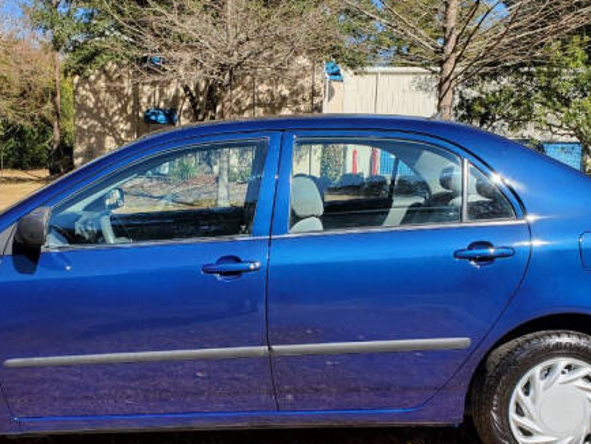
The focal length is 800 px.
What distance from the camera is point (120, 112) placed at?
97.3 feet

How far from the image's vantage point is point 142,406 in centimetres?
356

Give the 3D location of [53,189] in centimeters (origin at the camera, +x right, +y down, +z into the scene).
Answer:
(-113, -15, 367)

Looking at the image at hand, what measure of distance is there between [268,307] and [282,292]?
3.5 inches

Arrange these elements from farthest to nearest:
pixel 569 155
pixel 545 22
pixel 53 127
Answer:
pixel 53 127, pixel 569 155, pixel 545 22

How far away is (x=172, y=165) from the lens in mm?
3776

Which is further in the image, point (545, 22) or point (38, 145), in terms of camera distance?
point (38, 145)

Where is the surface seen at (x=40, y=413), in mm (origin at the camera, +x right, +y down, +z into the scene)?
(-1174, 879, 3564)

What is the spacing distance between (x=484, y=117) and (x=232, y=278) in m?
16.5

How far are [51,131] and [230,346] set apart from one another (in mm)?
39225

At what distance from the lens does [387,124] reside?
3863 millimetres

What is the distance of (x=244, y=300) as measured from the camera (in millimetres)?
3480

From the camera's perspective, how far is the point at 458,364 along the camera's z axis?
11.9 feet

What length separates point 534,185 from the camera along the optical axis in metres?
3.73

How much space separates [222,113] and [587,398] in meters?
17.6

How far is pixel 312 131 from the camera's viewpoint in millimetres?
3812

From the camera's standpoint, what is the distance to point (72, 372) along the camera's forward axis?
349 cm

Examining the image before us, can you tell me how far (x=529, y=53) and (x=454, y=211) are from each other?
6.80m

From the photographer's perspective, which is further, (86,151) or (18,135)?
(18,135)

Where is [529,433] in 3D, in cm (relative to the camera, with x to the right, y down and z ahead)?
(107, 97, 368)

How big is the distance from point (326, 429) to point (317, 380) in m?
0.92

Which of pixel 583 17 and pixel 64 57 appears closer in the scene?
pixel 583 17

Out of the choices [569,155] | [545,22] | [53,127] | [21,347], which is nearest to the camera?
[21,347]
